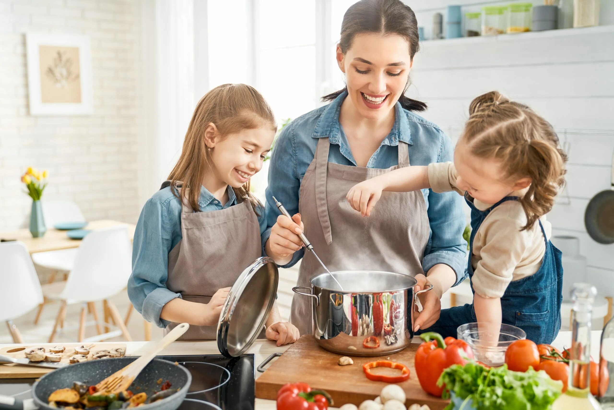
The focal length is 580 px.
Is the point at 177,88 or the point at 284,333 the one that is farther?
the point at 177,88

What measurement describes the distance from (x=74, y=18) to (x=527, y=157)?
5.10 metres

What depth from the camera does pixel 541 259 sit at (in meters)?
1.24

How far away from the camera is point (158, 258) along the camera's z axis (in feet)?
4.83

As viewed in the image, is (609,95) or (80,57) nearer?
(609,95)

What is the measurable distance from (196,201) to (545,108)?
2.22 m

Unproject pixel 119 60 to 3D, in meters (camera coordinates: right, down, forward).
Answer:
(-1.82, -1.41, 5.61)

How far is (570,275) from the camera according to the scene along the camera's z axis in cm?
282

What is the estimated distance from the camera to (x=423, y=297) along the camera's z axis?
147 centimetres

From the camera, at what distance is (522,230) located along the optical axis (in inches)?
45.6

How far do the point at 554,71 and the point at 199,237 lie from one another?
2288mm

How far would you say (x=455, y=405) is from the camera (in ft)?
2.99

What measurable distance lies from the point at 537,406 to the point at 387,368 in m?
0.38

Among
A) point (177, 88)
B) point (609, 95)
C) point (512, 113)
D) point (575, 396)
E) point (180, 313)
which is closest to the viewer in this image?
point (575, 396)

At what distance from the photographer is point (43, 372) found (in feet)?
4.02

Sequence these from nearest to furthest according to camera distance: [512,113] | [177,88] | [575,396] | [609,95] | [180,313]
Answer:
[575,396] < [512,113] < [180,313] < [609,95] < [177,88]

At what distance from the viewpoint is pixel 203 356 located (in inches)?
51.4

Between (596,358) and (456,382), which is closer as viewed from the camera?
(456,382)

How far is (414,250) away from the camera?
1615mm

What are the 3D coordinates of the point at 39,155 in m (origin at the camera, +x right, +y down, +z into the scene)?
(-2.38, -0.44, 5.14)

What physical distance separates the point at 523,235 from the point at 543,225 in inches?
4.4

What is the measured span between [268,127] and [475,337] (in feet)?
2.60

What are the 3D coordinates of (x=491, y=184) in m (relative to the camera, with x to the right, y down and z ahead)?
(0.37, -0.04, 1.17)
